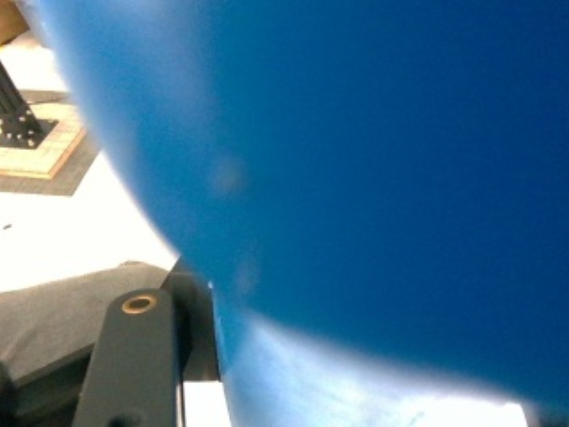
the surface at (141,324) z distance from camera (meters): 0.07
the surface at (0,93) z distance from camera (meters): 1.44
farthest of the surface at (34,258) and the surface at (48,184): surface at (48,184)
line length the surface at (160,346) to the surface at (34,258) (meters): 1.36
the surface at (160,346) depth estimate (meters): 0.07
